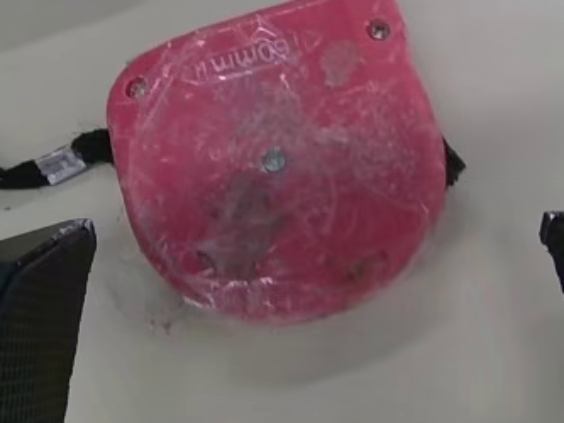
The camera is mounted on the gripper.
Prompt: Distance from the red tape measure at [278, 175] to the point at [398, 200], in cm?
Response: 2.1 centimeters

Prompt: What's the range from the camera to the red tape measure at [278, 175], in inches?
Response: 4.5 inches

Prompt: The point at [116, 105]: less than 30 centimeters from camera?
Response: Yes

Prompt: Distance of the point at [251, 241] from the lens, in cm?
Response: 11.2 centimeters

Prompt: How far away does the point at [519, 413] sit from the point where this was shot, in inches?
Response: 4.7 inches

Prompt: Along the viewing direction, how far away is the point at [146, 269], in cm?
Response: 13.0 centimeters

